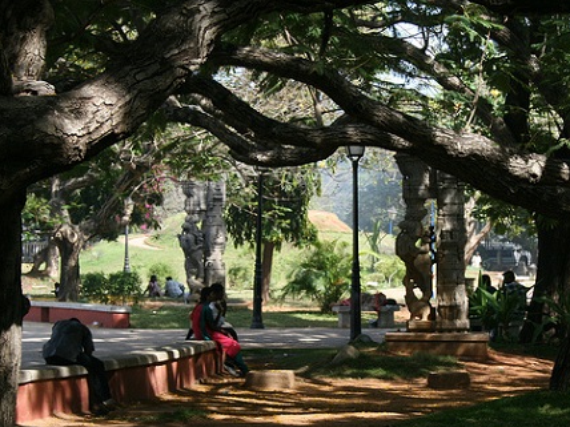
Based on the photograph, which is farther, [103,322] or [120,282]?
[120,282]

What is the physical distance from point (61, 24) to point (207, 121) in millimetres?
3130

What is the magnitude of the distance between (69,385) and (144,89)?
20.6 feet

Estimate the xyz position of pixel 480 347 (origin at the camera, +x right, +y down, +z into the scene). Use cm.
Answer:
(338, 233, 1987)

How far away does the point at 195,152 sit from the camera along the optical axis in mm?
28664

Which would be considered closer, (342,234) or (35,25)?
(35,25)

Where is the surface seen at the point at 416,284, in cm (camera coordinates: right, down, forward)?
(239, 128, 2094)

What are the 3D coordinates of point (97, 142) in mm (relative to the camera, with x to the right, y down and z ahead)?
(-1152, -435, 7184)

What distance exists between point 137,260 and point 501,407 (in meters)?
59.0

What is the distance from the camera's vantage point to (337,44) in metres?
14.9

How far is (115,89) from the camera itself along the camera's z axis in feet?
24.1

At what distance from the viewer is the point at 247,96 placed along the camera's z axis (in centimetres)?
3083

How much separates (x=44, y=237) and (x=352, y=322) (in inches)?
1166

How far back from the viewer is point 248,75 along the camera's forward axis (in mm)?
30462

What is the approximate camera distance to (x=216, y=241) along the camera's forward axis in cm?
3903

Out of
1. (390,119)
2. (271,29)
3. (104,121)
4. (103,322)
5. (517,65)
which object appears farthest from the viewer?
(103,322)

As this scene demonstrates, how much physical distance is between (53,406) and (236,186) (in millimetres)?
27869

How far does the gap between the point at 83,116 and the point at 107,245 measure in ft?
241

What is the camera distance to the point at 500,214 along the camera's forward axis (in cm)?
2222

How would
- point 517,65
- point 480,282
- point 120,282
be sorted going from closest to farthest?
point 517,65
point 480,282
point 120,282

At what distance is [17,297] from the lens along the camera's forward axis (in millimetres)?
7865

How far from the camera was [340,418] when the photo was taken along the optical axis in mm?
12956

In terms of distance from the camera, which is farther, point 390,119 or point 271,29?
point 271,29
